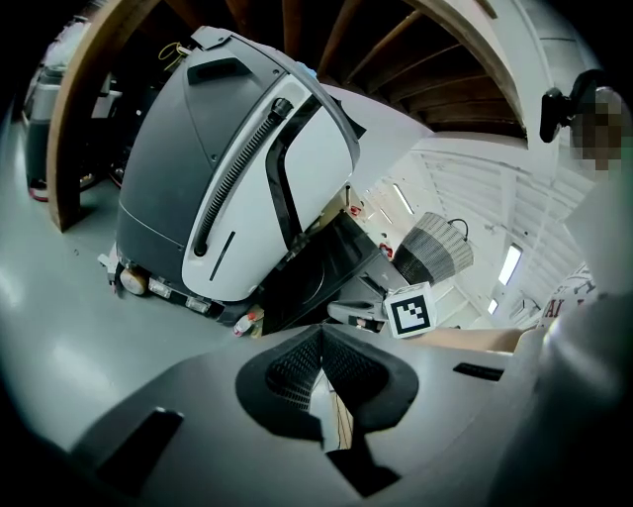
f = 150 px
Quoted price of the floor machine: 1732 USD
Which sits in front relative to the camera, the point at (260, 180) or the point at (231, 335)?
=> The point at (260, 180)
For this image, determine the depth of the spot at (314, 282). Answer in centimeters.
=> Approx. 72.2 centimeters
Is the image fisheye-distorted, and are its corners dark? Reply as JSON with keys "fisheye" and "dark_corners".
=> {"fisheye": true, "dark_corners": true}
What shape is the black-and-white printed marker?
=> Square
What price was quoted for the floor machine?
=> 1732 USD
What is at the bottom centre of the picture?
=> It is a gripper with two black, textured fingers.
